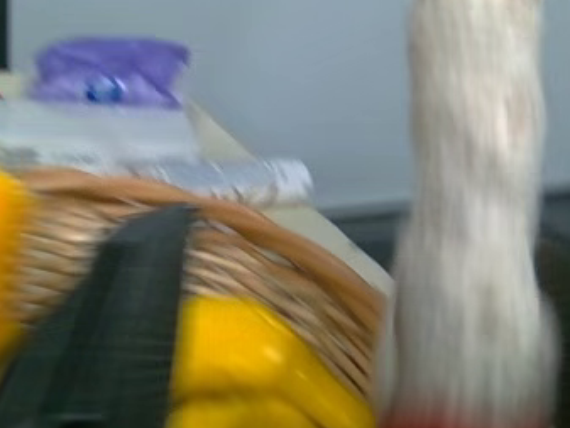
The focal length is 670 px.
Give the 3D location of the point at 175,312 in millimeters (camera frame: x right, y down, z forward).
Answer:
(-13, 12, 79)

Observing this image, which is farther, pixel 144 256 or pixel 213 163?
pixel 213 163

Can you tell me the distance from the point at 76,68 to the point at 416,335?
0.509 meters

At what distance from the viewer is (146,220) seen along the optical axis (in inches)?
3.64

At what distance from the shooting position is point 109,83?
535 millimetres

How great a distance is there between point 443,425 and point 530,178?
0.095 ft

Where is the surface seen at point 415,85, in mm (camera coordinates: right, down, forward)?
(15, -15, 78)

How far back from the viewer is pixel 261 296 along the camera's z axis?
0.738ft

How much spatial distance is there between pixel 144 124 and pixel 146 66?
70mm

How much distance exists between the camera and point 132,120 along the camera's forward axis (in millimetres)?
513

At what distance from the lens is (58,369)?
0.220 ft

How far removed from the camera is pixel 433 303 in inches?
2.91

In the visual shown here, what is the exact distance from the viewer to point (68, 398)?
2.53 inches

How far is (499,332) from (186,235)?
42 millimetres

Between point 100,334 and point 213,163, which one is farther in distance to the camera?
point 213,163

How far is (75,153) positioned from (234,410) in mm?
309

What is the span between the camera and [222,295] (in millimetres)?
218

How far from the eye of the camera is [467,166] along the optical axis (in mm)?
73

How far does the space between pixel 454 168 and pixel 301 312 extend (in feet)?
0.509

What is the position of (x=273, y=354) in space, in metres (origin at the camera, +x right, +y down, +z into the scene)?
(-0.003, 0.042, 0.203)
